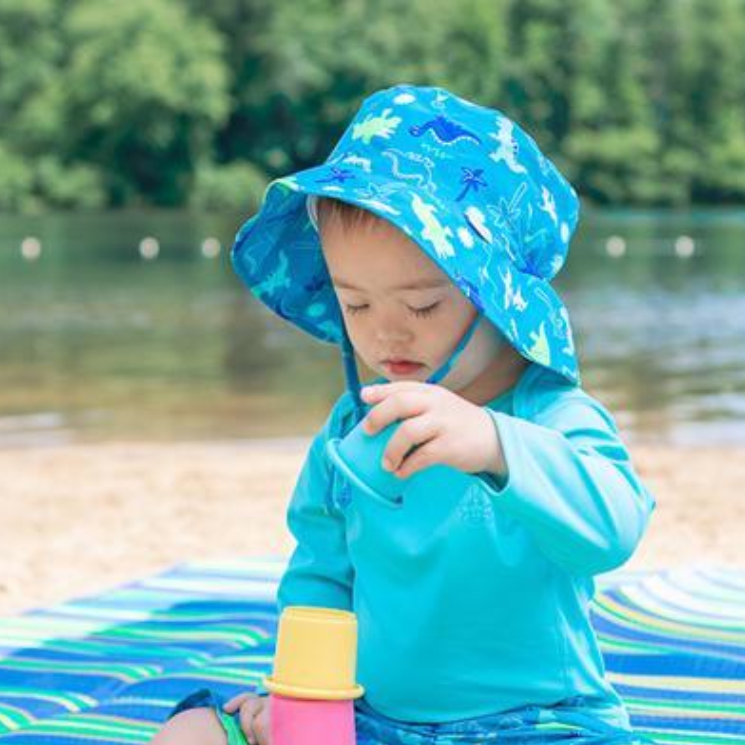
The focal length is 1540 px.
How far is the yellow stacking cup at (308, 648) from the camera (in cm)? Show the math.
Edges: (267, 688), (360, 689)
Real span ~ 12.1 cm
Span in pixels = sqrt((360 - 267)**2 + (689 - 688)**2) = 93 px
Distance = focal length * real span / span in pixels = 1540 * 12.1 / 93 = 200.4 cm
